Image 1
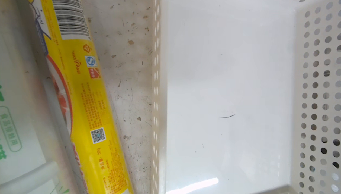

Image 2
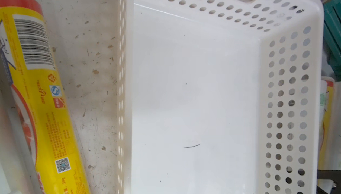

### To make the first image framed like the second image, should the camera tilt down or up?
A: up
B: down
A

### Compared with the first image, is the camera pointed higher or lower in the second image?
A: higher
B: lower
A

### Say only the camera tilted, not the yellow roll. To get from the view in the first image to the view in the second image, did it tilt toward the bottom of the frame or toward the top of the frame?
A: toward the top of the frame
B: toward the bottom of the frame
A

